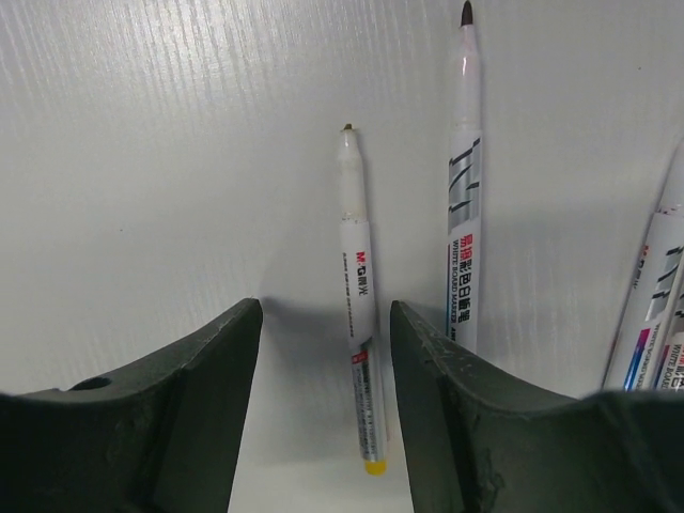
The image puts the point at (x=526, y=286) at a depth of one hundred forty-two millimetres.
Looking through the camera, the point at (x=280, y=268) is about one hundred forty-eight millimetres away.
From the lens, the point at (x=232, y=115) is about one hundred thirty-five millimetres away.
From the camera's viewpoint, the closer of the point at (x=301, y=439) and the point at (x=625, y=223) is the point at (x=625, y=223).
